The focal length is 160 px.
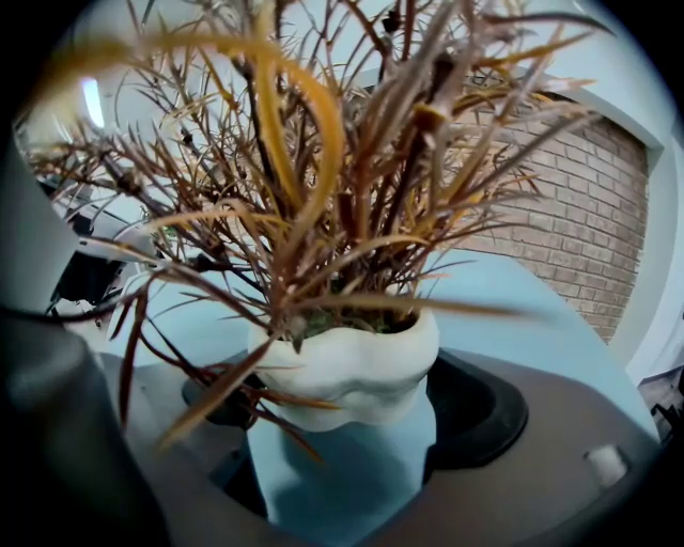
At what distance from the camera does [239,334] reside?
0.560 ft

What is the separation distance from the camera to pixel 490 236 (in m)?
0.453

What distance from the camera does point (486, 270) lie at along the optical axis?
0.321 meters

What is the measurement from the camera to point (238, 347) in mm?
152

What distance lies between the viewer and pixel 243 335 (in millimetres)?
170
